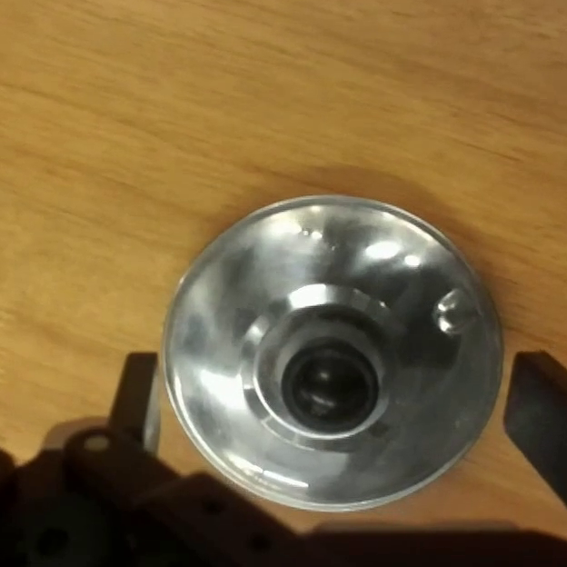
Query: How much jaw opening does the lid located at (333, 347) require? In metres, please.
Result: About 0.095 m
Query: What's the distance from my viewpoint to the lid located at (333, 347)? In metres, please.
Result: About 0.183 m
